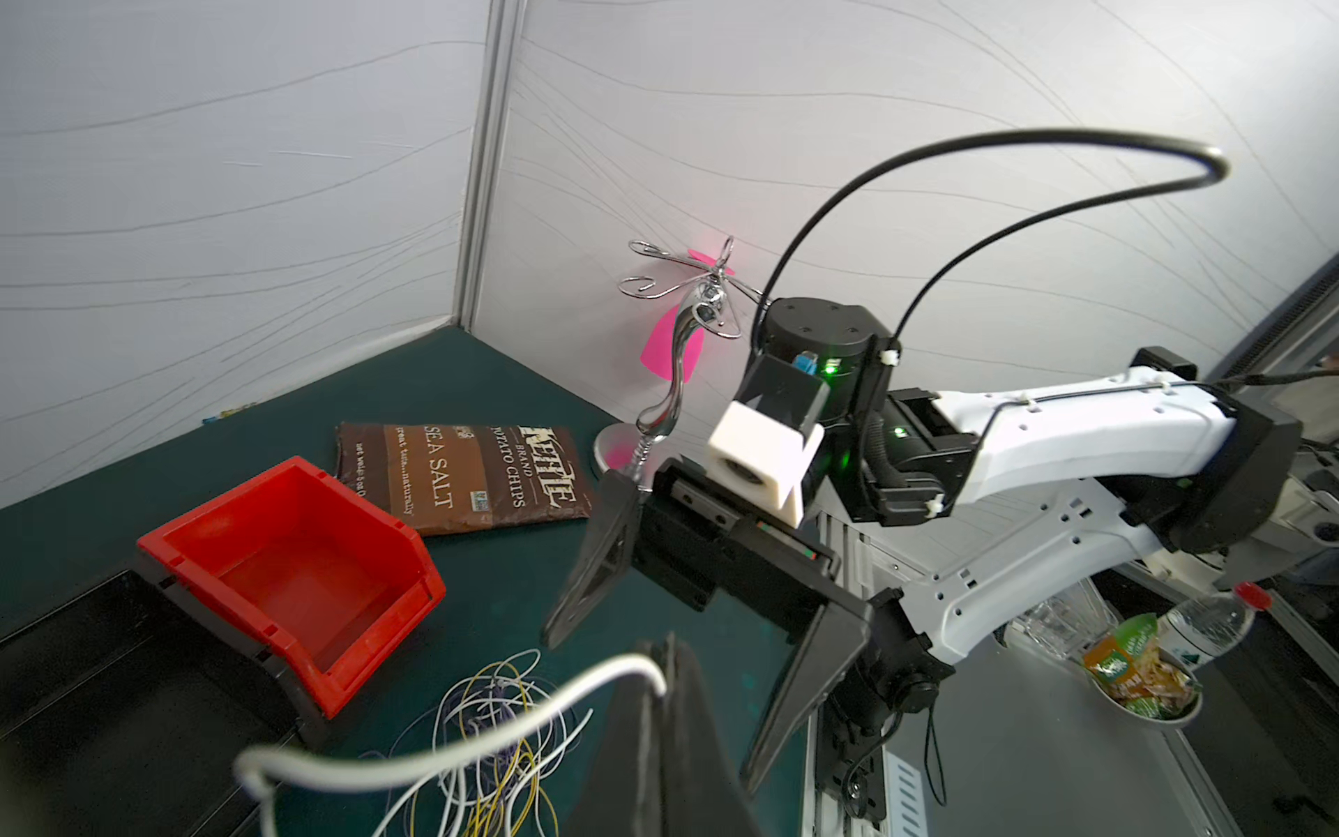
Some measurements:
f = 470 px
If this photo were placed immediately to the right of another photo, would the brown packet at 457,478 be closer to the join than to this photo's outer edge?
yes
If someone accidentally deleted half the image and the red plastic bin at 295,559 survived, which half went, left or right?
right
